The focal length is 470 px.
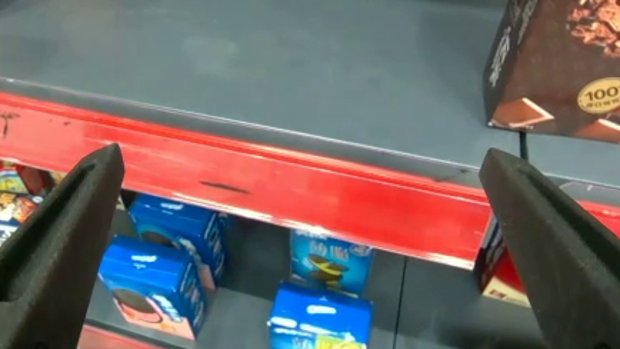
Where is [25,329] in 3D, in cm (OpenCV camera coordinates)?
(-4.3, 2.3, 6.6)

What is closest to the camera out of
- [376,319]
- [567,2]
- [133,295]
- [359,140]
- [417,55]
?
[567,2]

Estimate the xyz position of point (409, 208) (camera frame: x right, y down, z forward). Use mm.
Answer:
(47, 16, 225)

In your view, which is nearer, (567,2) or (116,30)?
(567,2)

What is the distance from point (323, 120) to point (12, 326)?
0.18 metres

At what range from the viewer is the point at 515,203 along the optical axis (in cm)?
10.9

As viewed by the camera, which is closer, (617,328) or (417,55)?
(617,328)

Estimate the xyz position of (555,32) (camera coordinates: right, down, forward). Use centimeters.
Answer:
(9.4, -5.5, 18.7)

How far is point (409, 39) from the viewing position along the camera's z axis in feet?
0.92

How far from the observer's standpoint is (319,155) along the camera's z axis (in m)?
0.23

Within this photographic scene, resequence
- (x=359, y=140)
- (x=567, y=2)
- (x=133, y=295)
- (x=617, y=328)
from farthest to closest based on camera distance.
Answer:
(x=133, y=295) → (x=359, y=140) → (x=567, y=2) → (x=617, y=328)

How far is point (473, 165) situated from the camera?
8.55 inches

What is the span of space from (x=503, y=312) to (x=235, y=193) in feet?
1.56

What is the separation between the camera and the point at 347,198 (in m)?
0.23

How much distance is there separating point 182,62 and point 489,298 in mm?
505

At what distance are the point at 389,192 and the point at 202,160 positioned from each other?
95mm

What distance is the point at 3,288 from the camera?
7.3 centimetres

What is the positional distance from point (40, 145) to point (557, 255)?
264mm

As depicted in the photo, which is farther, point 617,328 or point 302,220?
point 302,220

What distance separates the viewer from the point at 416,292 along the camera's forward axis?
610 millimetres

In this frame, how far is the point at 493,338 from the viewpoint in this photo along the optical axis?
0.57m

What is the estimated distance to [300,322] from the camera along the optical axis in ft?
1.46
